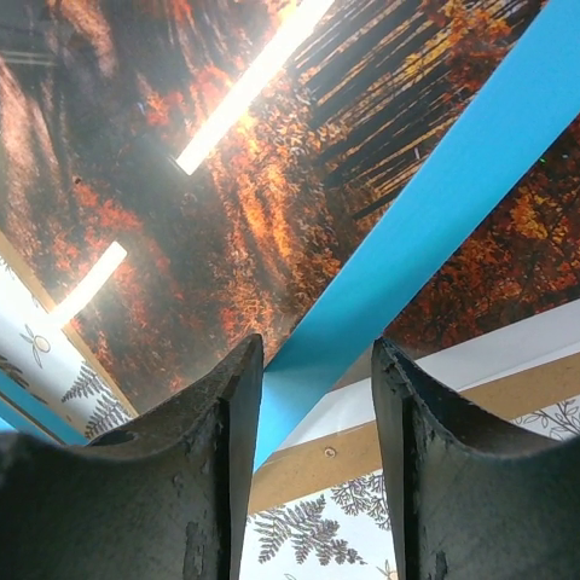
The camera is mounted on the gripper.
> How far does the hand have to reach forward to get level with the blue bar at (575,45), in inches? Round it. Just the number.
1
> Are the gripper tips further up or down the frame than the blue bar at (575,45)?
down
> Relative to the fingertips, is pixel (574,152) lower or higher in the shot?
higher
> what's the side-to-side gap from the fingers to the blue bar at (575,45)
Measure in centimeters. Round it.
right 6
